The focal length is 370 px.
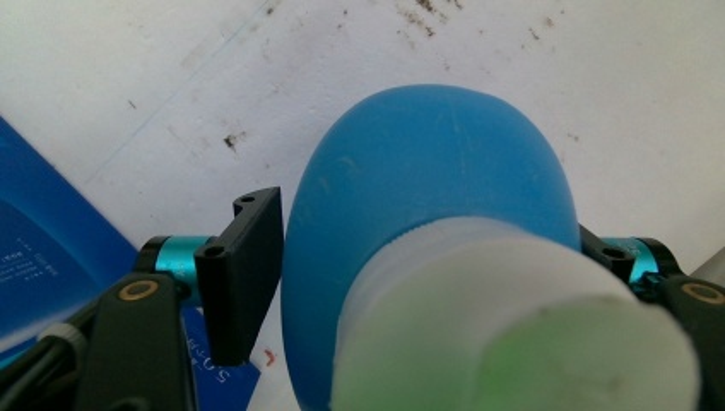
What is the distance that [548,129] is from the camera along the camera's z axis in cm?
22.0

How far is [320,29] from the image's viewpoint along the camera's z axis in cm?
20.7

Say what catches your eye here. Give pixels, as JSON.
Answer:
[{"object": "blue bottle", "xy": [428, 161]}, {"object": "blurred whitish cap", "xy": [503, 326]}]

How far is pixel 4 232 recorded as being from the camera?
15.7 centimetres

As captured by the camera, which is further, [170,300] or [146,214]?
[146,214]

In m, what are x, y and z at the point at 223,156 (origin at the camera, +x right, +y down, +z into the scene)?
(-0.081, -0.028, 0.215)

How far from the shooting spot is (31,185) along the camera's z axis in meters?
0.19

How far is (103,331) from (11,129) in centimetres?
21.2

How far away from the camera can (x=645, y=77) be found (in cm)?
21.8

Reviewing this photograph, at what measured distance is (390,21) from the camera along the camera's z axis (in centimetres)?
20.8

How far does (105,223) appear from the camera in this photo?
21.5 cm

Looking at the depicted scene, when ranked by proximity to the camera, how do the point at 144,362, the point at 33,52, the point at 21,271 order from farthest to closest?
the point at 33,52, the point at 21,271, the point at 144,362

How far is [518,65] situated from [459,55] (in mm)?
36

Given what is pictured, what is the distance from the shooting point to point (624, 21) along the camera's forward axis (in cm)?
21.3

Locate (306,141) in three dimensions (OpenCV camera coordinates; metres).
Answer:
(-0.032, -0.037, 0.216)

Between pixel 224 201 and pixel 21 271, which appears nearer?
pixel 21 271

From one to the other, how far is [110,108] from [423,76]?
17.9 centimetres

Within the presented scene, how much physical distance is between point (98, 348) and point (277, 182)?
0.16 meters
